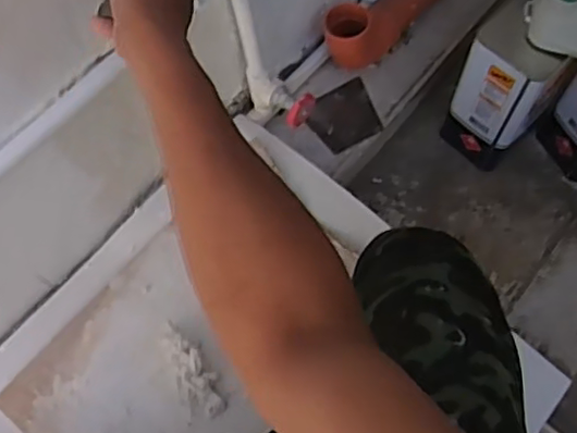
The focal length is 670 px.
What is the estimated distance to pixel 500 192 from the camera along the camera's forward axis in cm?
98.3

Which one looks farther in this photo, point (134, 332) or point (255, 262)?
point (134, 332)

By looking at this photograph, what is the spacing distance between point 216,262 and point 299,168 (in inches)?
17.87

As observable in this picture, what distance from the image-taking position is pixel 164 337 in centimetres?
78.9

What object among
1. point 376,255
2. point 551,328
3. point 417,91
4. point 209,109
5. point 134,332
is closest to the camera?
point 209,109

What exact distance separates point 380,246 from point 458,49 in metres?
0.458

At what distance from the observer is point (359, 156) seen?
0.944 meters

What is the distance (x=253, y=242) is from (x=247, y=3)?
1.454ft

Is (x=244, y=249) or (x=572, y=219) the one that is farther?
(x=572, y=219)

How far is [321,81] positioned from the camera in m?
0.977

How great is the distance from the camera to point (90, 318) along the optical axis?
32.67 inches

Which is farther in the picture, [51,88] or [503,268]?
[503,268]

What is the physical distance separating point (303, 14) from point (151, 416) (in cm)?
54.0

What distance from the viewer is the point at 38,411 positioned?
2.620 feet

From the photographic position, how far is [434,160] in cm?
100.7

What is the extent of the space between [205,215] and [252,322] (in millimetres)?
74

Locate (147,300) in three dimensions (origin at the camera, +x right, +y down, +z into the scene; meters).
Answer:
(-0.163, 0.098, 0.801)

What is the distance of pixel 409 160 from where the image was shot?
100.8 centimetres

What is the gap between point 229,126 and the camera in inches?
18.32

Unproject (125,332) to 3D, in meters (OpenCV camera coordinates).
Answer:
(-0.187, 0.134, 0.800)

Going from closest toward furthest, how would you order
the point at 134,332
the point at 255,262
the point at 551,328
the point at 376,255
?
the point at 255,262 → the point at 376,255 → the point at 134,332 → the point at 551,328

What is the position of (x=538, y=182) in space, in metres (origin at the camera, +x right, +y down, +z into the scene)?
(0.379, -0.052, 0.998)

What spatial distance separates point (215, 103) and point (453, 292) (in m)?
0.290
